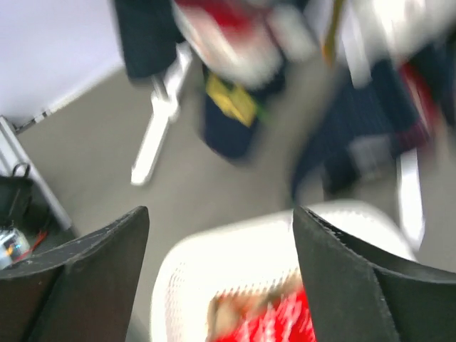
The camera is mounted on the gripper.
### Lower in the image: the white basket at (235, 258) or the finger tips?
the white basket at (235, 258)

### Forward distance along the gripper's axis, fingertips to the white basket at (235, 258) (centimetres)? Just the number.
11.4

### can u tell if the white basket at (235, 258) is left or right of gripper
right

